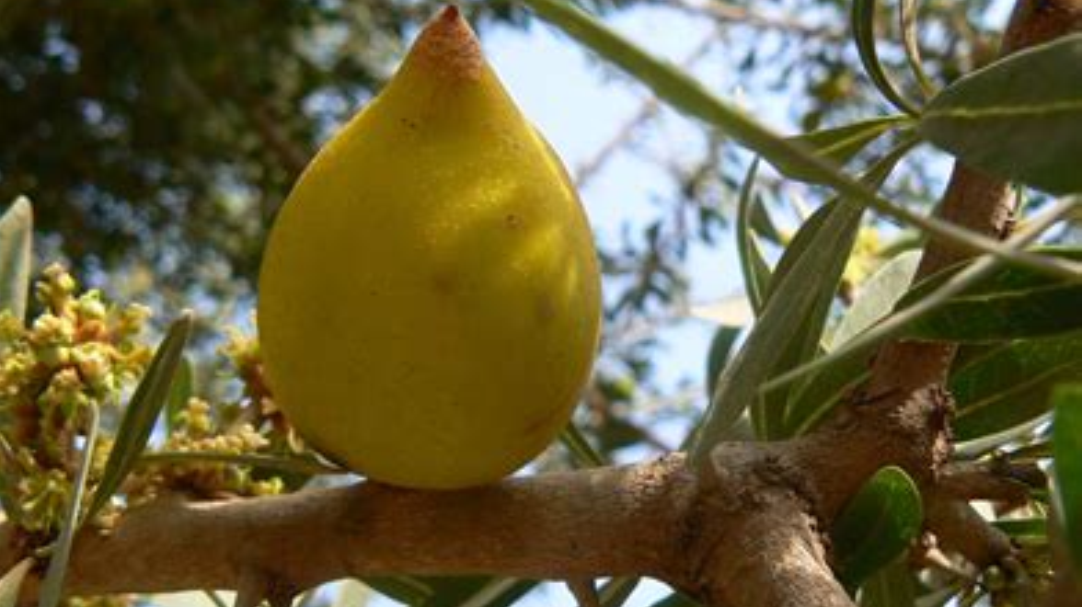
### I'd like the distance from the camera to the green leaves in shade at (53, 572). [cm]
19.7 cm

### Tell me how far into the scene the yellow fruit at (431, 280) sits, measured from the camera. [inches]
7.4 in

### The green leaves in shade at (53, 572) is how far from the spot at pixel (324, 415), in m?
0.023 m

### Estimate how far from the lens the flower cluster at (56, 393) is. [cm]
21.4 cm

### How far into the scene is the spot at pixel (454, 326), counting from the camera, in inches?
7.4 in

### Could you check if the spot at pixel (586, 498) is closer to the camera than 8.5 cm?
Nope

